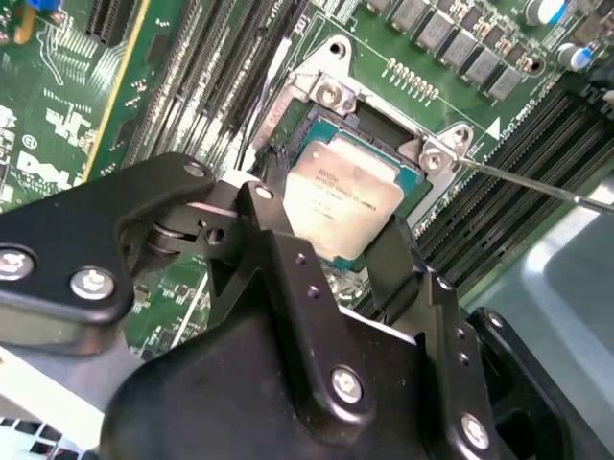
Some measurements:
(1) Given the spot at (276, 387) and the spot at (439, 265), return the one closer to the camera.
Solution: the spot at (276, 387)
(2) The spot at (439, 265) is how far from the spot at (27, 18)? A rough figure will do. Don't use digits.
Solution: eighteen centimetres
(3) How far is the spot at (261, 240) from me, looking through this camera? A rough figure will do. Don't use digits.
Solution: nine centimetres
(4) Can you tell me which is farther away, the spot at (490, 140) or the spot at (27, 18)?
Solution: the spot at (490, 140)
